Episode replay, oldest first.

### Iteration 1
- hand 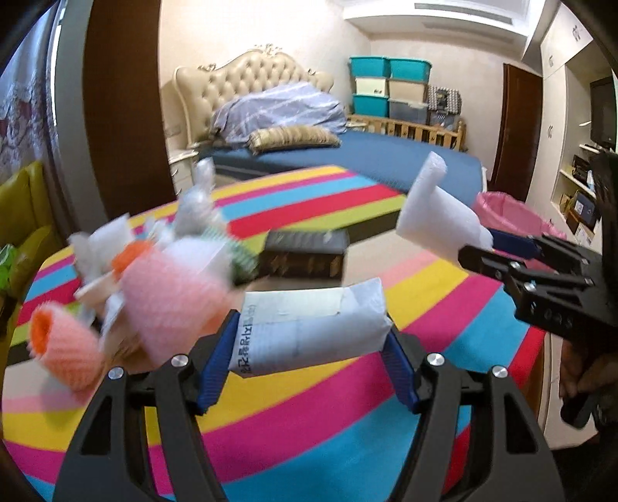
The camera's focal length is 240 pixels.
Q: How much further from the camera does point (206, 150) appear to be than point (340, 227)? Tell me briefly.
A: It's 1306 millimeters farther away.
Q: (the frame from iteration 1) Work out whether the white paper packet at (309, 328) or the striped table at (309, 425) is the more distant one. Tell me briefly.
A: The striped table sits farther back.

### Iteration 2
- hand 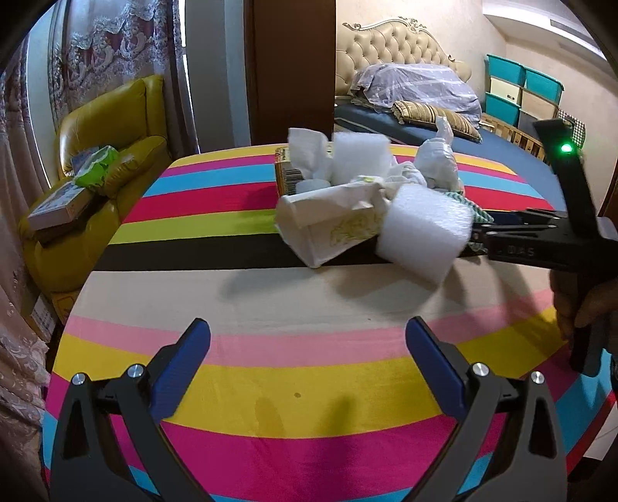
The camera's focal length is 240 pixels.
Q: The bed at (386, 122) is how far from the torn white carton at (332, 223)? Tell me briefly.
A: I get 1378 millimeters.
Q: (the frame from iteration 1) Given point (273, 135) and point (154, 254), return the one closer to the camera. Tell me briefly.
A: Point (154, 254) is closer to the camera.
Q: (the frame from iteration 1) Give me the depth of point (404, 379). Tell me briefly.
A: I'd say 70 millimeters.
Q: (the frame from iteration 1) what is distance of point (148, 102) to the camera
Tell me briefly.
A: I'd say 519 millimeters.
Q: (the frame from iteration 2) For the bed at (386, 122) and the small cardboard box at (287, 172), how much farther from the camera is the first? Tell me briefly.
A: Approximately 1014 millimeters.
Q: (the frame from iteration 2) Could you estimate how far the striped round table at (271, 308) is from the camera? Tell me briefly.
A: Estimated at 166 millimeters.
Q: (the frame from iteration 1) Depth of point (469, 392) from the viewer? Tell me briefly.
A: 57 millimeters, roughly.
